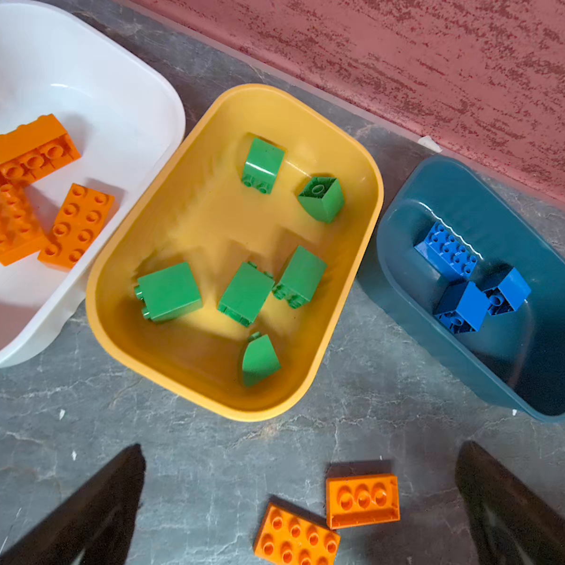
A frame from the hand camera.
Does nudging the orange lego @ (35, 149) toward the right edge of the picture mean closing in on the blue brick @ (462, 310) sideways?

Yes

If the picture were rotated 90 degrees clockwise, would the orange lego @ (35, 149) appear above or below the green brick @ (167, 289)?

Above

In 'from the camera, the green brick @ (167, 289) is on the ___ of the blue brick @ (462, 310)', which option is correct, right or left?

Left

